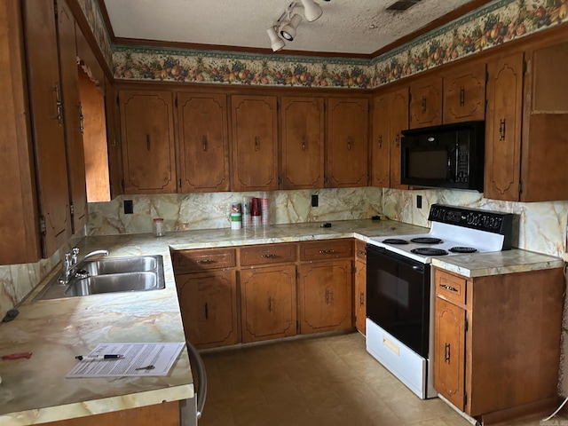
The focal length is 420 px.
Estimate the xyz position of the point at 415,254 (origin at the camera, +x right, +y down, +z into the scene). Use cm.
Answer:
(83, 26, 265)

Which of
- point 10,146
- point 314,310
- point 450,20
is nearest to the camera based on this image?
point 10,146

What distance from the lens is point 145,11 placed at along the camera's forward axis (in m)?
2.68

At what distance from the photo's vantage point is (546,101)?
232cm

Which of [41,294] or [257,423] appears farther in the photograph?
[257,423]

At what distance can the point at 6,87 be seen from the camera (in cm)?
108

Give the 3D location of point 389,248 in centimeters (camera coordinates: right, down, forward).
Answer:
(74, 25, 296)

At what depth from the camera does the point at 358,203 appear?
168 inches

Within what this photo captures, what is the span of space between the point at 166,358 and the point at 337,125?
2.96 m

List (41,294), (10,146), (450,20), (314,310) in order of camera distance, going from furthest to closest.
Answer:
(314,310) → (450,20) → (41,294) → (10,146)

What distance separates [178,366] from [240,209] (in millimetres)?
2598

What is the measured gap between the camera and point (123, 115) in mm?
3314

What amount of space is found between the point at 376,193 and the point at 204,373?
3272mm

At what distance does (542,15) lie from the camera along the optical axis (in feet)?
7.32

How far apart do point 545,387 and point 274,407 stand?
5.33ft

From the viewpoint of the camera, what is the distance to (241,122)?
3590 mm

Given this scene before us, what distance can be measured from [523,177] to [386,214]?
76.3 inches

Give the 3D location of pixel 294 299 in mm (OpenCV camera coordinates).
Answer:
(85, 719, 3496)

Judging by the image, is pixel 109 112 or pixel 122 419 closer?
pixel 122 419

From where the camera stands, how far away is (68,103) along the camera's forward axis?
1.60m

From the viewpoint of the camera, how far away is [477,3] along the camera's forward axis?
260 centimetres

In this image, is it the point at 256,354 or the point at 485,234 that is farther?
the point at 256,354

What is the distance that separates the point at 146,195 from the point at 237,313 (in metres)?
1.30
